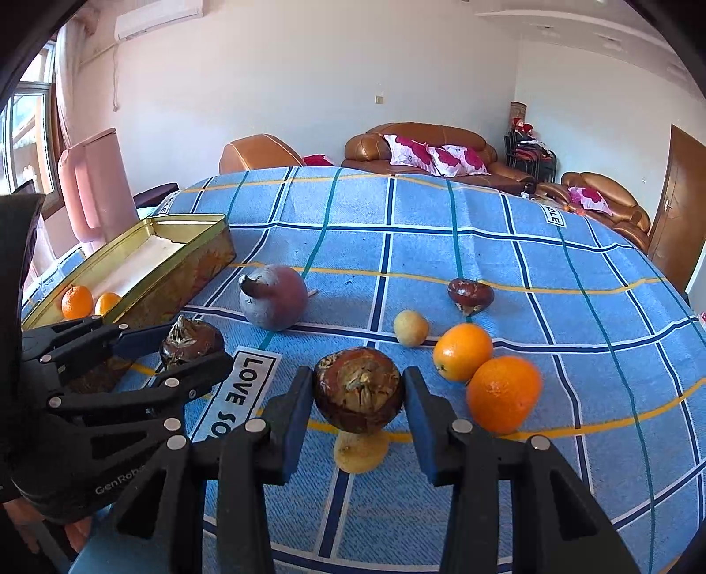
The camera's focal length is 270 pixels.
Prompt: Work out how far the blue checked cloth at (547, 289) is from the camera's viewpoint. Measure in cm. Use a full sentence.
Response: Seen from the camera, the blue checked cloth at (547, 289) lies at a depth of 23.0 cm.

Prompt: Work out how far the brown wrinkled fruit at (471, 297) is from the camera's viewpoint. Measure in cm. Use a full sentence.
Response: Seen from the camera, the brown wrinkled fruit at (471, 297) lies at a depth of 20.1 cm.

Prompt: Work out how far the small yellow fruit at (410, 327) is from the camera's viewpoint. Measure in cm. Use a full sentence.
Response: Seen from the camera, the small yellow fruit at (410, 327) lies at a depth of 18.2 cm.

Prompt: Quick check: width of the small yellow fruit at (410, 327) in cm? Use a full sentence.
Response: Side to side, the width of the small yellow fruit at (410, 327) is about 2.6 cm.

